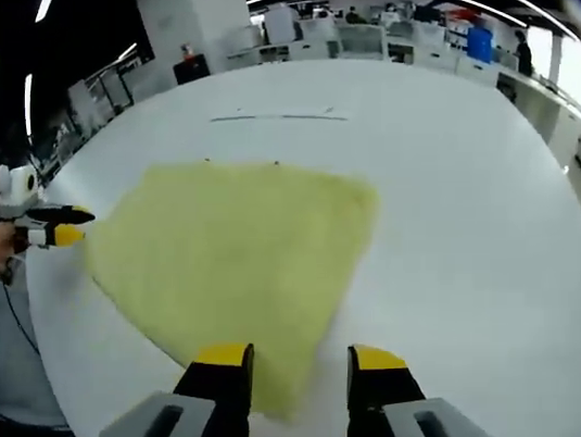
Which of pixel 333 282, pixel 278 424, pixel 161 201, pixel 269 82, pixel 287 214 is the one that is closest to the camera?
pixel 278 424

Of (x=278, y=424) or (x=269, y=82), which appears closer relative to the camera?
(x=278, y=424)

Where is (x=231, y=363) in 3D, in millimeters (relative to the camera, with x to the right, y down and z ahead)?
(-25, 60, 80)

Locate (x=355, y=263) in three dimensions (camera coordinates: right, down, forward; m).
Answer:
(0.049, 0.033, 0.165)

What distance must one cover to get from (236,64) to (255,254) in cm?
302.7

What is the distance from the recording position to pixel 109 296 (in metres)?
0.18

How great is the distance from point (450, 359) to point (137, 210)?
1.229ft

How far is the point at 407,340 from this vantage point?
0.12m

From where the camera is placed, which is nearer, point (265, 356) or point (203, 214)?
point (265, 356)

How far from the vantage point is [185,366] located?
5.11 inches

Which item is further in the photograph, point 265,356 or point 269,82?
point 269,82

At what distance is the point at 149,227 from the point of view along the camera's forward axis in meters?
0.24

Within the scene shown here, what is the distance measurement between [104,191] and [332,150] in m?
0.45

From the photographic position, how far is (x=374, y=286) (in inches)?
5.90

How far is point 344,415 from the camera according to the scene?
9.5cm

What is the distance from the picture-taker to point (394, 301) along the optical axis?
0.14m

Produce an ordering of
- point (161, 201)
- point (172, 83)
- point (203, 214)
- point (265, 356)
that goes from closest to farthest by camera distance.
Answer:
point (265, 356)
point (203, 214)
point (161, 201)
point (172, 83)

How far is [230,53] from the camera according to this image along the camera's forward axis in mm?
2236

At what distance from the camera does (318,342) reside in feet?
0.42

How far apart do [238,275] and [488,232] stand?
22.7cm

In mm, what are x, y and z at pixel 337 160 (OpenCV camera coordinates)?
(54, -68, 257)

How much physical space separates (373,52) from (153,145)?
6.480 ft

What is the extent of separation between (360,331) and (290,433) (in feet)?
0.27
